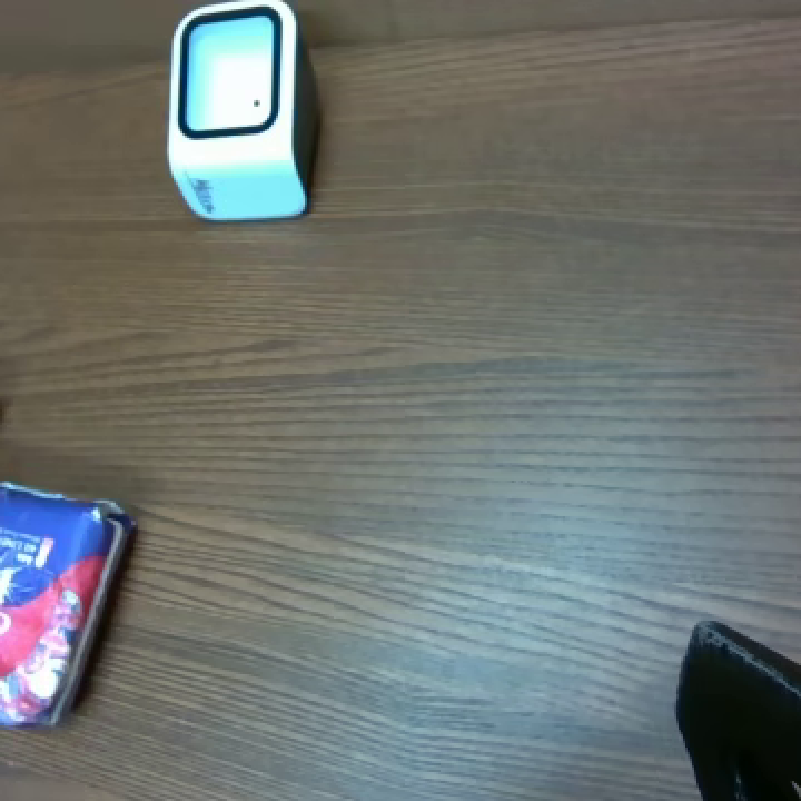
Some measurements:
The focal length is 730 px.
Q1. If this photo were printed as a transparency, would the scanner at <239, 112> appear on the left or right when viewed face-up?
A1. left

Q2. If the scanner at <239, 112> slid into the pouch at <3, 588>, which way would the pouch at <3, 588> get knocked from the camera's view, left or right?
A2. left

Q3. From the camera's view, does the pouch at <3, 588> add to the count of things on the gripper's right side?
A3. no

